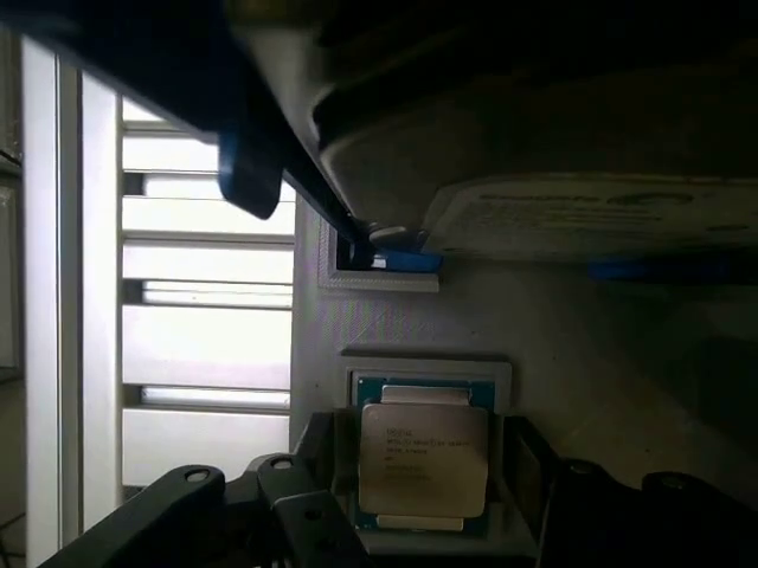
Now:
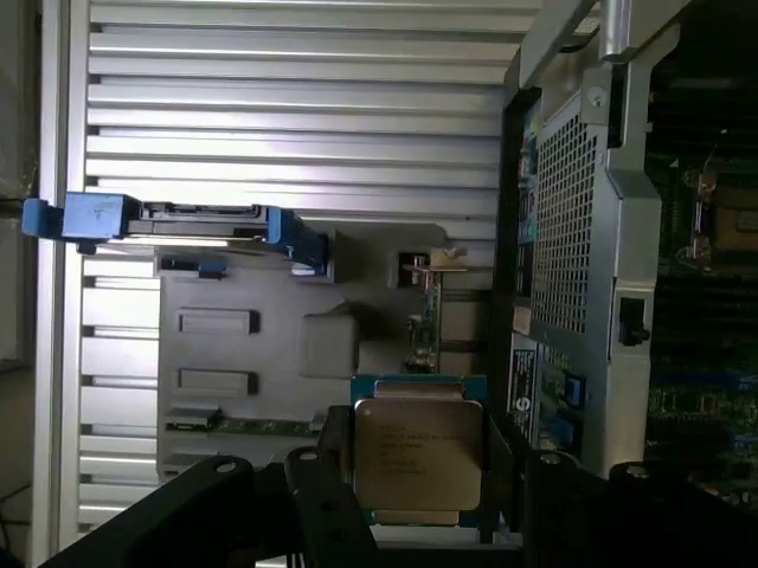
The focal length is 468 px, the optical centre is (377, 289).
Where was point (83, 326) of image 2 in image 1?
[123, 383]
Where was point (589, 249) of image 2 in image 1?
out of view
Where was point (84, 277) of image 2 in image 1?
[123, 282]
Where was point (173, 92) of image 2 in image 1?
out of view
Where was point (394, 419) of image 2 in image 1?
moved
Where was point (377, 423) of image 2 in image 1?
moved
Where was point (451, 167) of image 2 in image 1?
out of view
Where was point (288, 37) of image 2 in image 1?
out of view
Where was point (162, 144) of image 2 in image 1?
out of view
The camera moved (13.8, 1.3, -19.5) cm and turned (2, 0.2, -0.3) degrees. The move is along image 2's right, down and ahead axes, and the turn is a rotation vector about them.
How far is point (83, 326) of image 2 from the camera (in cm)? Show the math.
Same point in image 1: (123, 383)
Lens distortion: small
Without the rotation = (123, 383) rotated by (-2, -0.2, 0.3) degrees = (118, 399)
Shift in y = 399 − 326 = 73 px
Pixels from centre = 399 − 289 = 110 px
Depth = (focal length × move down − pixels from centre × move ahead) / shift = (468 × 1.3 − 110 × (-19.5)) / 73 = (608.4 − (-2145)) / 73 = 2753.4 / 73 = 37.7 cm
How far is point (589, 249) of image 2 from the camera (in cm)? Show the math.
Same point in image 1: out of view, so can't triangulate
Depth by eye ≈ 21.6 cm
